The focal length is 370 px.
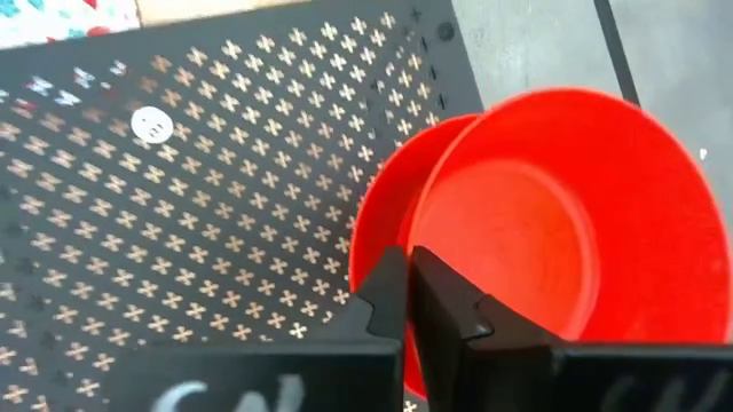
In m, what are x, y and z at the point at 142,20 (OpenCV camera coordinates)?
(-0.163, -0.136, 0.269)

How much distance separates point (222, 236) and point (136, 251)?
0.037 m

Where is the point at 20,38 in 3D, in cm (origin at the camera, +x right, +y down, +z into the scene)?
(-25.6, -12.5, 27.4)

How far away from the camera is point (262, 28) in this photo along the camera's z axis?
18.1 centimetres

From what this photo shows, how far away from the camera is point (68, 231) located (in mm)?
157

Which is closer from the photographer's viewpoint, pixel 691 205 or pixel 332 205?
pixel 691 205

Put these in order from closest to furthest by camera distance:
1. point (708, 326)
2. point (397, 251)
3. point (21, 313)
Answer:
point (397, 251)
point (708, 326)
point (21, 313)

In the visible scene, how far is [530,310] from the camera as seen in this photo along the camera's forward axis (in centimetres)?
14.7

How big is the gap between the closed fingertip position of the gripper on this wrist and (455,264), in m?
0.039

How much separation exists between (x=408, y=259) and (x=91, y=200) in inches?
5.77

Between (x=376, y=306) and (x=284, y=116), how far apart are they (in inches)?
5.36

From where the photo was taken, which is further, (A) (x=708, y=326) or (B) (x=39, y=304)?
(B) (x=39, y=304)

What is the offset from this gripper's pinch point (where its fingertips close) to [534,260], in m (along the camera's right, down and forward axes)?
(0.058, 0.004, 0.039)

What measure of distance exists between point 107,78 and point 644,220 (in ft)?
0.763

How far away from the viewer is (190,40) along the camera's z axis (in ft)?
0.567

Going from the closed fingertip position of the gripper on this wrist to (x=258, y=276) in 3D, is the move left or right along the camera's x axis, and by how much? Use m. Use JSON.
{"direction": "left", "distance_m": 0.061}

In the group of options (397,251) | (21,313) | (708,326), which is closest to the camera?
(397,251)

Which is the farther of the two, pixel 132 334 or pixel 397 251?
pixel 132 334

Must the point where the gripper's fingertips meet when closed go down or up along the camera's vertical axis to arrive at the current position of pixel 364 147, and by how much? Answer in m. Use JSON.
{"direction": "up", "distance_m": 0.049}

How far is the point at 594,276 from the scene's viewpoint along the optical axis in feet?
0.502

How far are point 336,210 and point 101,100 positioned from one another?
11.6cm

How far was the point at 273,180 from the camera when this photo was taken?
17.9 centimetres

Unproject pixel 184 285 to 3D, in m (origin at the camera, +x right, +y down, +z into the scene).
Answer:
(-0.082, 0.036, 0.167)

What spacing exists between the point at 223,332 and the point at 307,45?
0.476 ft

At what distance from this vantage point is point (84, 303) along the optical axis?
0.157 m

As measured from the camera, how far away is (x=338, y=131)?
0.188 m

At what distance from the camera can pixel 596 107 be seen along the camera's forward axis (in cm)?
12.4
